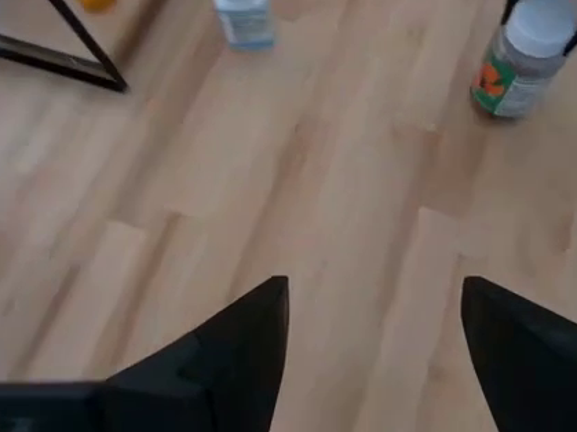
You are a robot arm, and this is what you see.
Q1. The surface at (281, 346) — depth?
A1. 9.8 centimetres

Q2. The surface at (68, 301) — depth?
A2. 42.0 centimetres

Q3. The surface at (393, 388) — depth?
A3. 36.2 centimetres

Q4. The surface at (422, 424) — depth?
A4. 35.0 centimetres

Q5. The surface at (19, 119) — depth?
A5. 49.1 centimetres

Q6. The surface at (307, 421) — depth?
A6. 36.2 centimetres

